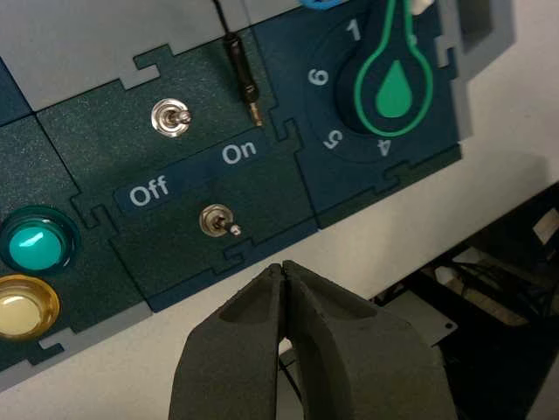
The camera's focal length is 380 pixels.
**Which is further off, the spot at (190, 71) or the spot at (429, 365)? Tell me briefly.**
Probably the spot at (190, 71).

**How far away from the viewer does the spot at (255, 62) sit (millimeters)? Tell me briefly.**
Somewhere near 175 mm.

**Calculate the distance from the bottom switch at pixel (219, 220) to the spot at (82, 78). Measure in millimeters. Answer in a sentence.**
I get 87 mm.

